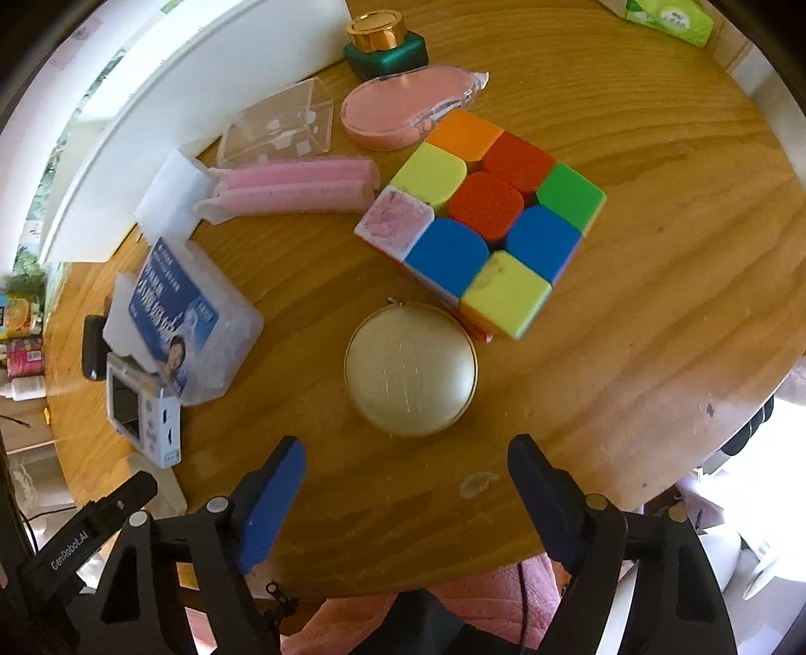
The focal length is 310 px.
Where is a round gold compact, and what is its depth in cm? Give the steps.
Pixel: (411, 367)
Edges: (343, 362), (477, 376)
Size in the image = √((477 - 343)² + (376 - 362)²) = 135 px
Actual size ≈ 5.4 cm
Distance from the camera = focal length · actual size / size in the image = 310 · 5.4 / 135 = 12.4 cm
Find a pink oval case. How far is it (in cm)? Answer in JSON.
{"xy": [398, 110], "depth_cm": 11.6}
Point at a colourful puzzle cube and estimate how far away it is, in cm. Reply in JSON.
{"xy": [484, 217], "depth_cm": 7.6}
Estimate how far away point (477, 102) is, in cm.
12.4
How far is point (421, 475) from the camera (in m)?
0.14
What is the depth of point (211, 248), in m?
0.16
